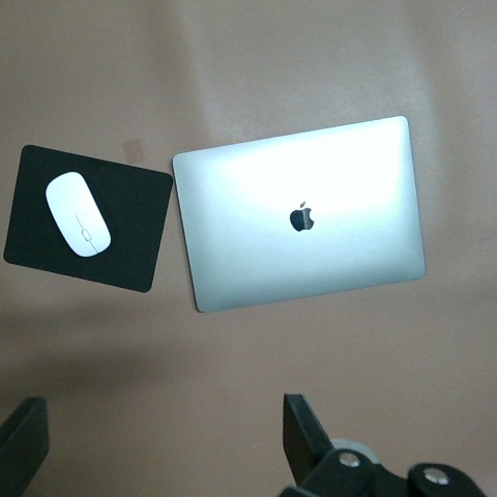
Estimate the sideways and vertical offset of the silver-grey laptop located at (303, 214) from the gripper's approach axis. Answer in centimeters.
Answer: Right by 15.4 cm / up by 8.0 cm.
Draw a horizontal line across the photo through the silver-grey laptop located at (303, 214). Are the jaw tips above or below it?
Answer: Below.
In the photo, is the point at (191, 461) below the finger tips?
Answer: Yes.
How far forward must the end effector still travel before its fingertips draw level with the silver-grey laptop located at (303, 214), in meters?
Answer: Roughly 0.366 m.
